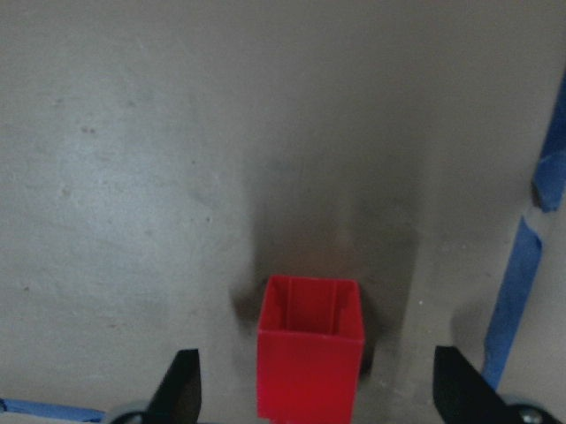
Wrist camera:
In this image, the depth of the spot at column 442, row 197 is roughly 13.1cm.
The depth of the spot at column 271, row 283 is 14.3cm.
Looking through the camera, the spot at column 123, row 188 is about 14.0cm away.
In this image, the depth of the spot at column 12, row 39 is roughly 12.3cm.
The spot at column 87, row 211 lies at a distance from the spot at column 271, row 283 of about 7.0cm.
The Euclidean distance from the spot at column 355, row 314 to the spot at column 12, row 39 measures 13.4cm.
